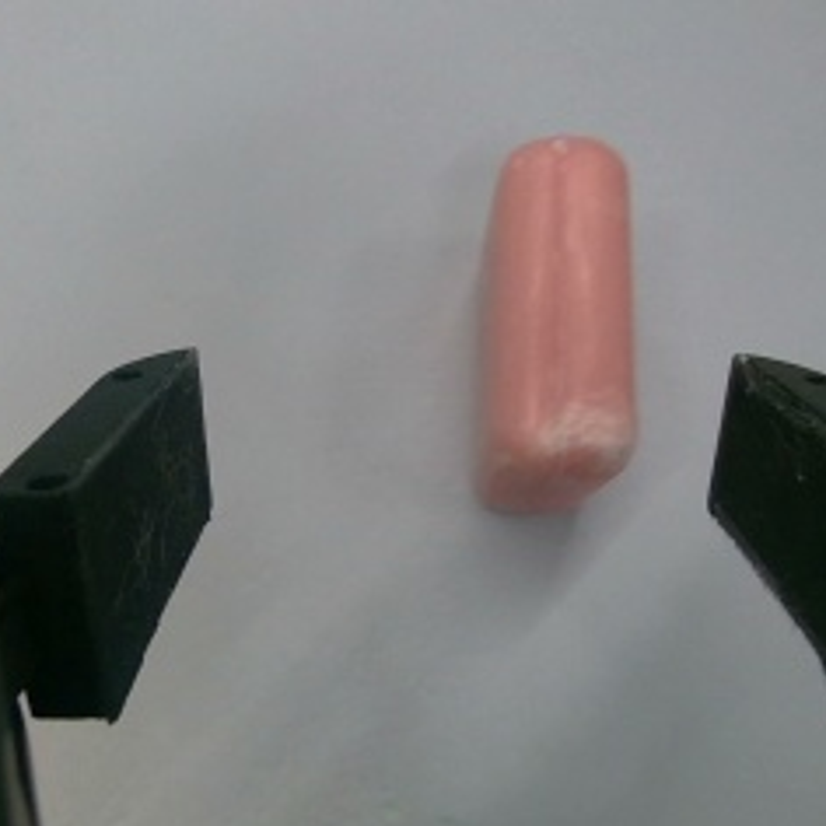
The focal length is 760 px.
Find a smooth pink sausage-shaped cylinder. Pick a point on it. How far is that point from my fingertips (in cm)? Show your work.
Where the fingertips would meet: pixel (446, 387), depth ≈ 10.8 cm
Smooth pink sausage-shaped cylinder: pixel (558, 425), depth ≈ 14.9 cm
Ahead = object depth - fingertip depth = 14.9 - 10.8 = 4.1 cm
Right of the fingertips ≈ 2.4 cm
Down from the fingertips ≈ 0.6 cm
Total distance = sqrt(ahead^2 + right^2 + down^2) = sqrt(4.1^2 + 2.4^2 + 0.6^2) = 4.8 cm
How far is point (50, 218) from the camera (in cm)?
22.3
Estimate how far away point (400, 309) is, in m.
0.214
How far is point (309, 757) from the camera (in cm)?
17.9
